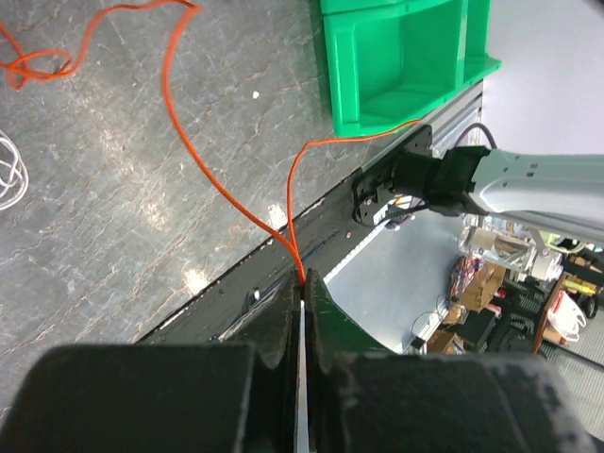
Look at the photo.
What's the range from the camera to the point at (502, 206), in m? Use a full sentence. The camera sees the point at (502, 206) at a depth of 0.423 metres.
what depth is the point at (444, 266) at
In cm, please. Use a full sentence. The range from the camera to the point at (444, 266) is 85.7 centimetres.
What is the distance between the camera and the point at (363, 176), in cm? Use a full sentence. Seen from the camera, the point at (363, 176) lies at a depth of 50.6 centimetres.
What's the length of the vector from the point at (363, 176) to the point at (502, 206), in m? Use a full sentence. A string stretched from the point at (363, 176) to the point at (502, 206) would measure 0.175 metres.
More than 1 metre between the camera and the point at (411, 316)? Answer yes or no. No
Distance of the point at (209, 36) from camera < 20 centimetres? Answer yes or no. No
